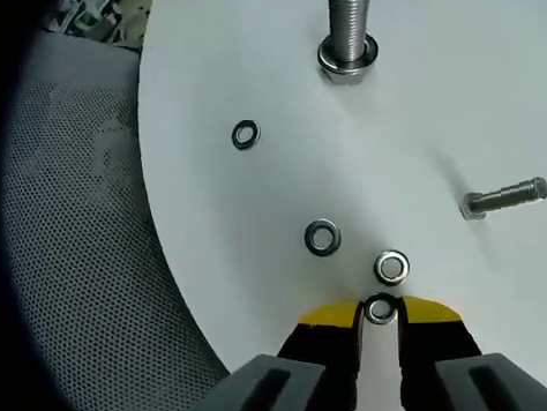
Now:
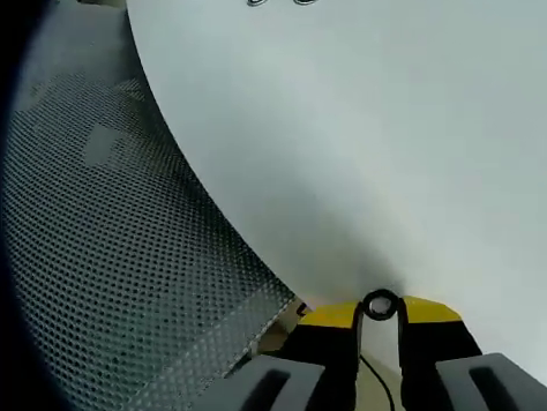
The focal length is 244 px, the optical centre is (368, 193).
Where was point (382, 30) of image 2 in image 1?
hidden
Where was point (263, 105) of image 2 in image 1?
hidden
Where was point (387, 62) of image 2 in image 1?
hidden
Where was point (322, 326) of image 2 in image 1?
on the gripper
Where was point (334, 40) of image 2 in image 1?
hidden
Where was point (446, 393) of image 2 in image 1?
on the gripper
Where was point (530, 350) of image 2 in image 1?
out of view
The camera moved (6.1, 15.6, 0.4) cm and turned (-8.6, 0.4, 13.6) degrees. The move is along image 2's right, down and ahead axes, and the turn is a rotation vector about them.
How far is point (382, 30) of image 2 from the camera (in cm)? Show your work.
Match in image 1: hidden, so can't triangulate
Depth by eye ≈ 12.9 cm
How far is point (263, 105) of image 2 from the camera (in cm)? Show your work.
Match in image 1: hidden, so can't triangulate
Depth by eye ≈ 12.4 cm
